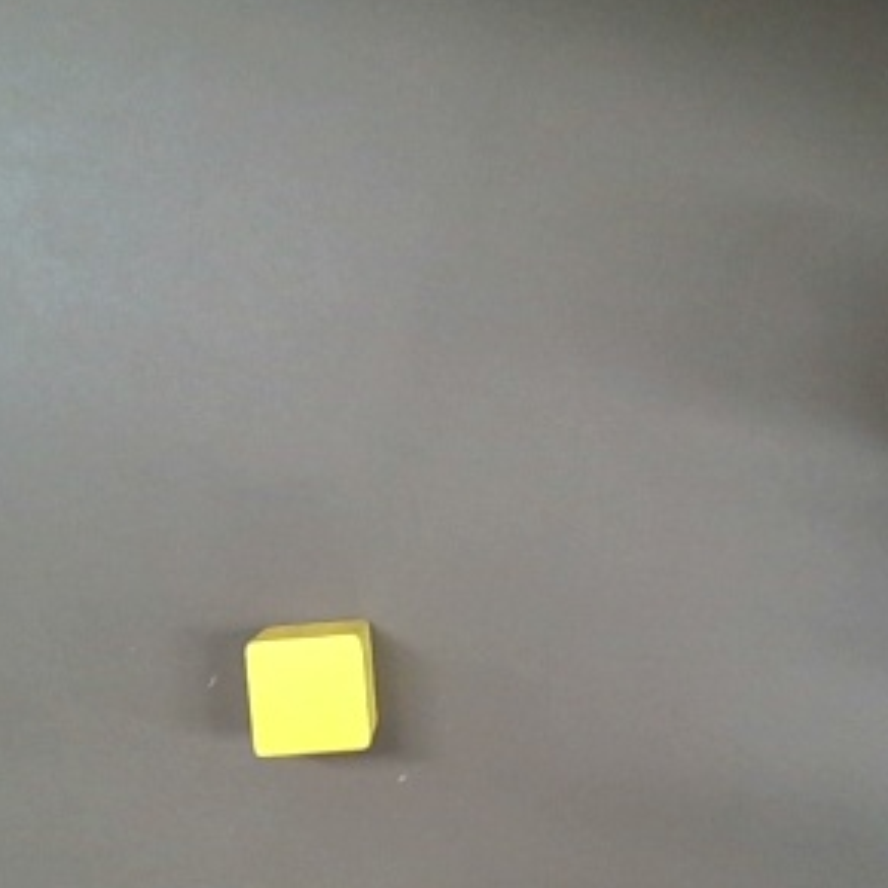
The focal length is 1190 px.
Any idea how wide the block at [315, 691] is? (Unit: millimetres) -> 55 millimetres.
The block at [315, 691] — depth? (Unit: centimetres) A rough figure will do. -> 49 centimetres.
